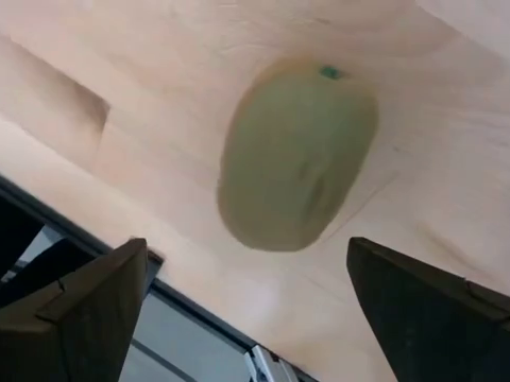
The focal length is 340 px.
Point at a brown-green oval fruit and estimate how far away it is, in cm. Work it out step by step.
Location: (304, 121)
Opposite edges: (231, 128), (350, 187)
Size in the image = √((350 - 231)² + (187 - 128)²) = 133 px
Physical size ≈ 5.6 cm
Distance = focal length · physical size / size in the image = 340 · 5.6 / 133 = 14.3 cm
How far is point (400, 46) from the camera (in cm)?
11.2
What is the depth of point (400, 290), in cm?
8.0
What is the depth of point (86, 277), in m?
0.075
